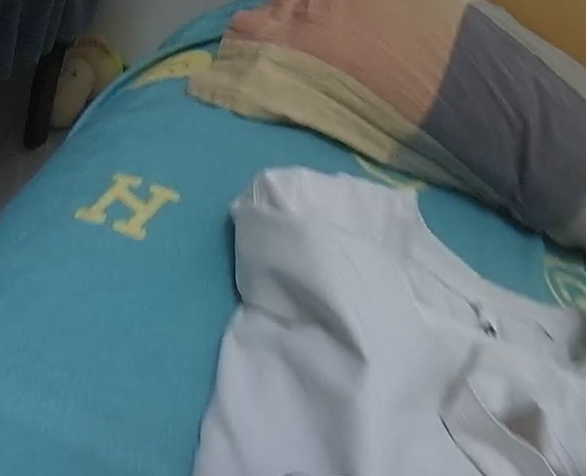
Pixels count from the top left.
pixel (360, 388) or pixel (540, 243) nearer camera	Pixel (360, 388)
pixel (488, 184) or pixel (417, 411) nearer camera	Pixel (417, 411)
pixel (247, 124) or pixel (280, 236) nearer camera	Pixel (280, 236)
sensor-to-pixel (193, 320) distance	28.2 cm
